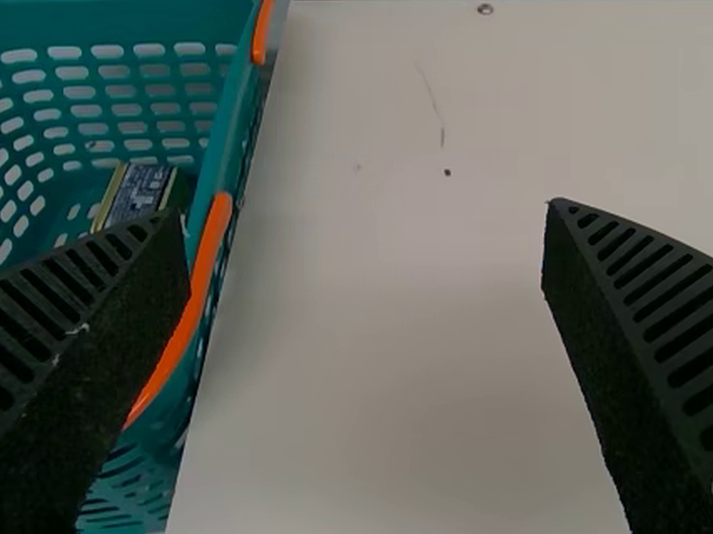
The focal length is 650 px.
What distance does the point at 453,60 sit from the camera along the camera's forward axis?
0.49m

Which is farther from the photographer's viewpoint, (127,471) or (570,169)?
(570,169)

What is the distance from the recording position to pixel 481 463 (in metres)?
0.30

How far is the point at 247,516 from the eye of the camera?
0.29m

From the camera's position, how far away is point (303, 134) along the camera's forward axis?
449mm

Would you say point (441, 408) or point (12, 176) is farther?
point (12, 176)

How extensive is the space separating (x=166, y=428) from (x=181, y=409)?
13mm

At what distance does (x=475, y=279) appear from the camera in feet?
1.19

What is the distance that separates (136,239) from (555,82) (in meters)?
0.42

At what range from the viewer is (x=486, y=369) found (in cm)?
32.8

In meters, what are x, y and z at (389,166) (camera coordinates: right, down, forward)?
(0.022, -0.066, 0.424)

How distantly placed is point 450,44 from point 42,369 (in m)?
0.48

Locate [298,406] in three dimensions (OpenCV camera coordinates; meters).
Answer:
(-0.028, 0.067, 0.322)

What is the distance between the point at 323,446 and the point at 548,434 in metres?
0.10

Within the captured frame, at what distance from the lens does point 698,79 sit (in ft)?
1.53

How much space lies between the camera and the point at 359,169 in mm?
424

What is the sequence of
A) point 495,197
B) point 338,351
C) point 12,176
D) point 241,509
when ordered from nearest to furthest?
point 241,509 → point 338,351 → point 495,197 → point 12,176

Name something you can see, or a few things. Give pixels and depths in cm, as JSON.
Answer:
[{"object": "teal basket", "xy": [231, 85], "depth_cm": 38.3}, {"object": "printed label", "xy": [142, 192], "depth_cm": 54.8}]
